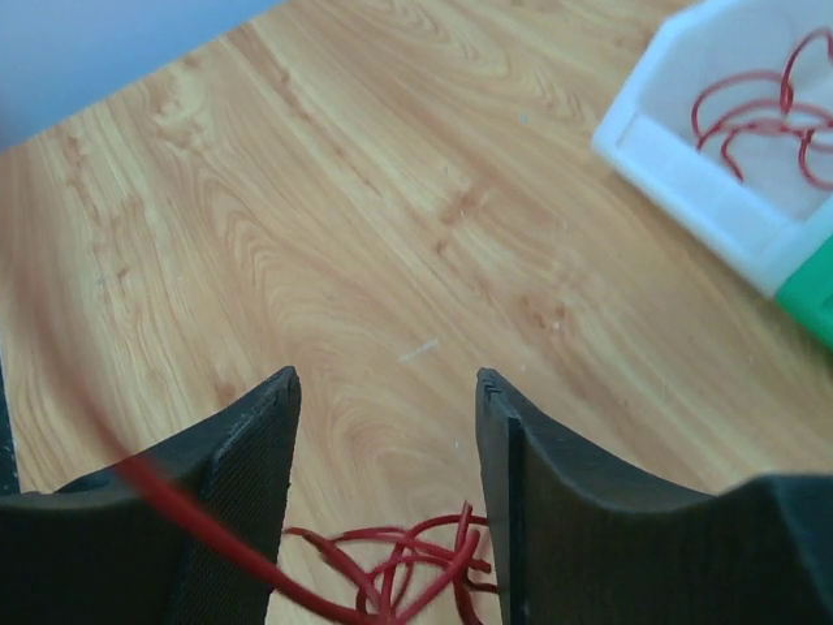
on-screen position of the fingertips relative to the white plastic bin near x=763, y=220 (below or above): below
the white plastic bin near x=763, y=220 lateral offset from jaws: right by 15.4 cm
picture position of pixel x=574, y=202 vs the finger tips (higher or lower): higher
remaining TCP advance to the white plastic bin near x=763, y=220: 9.8 cm
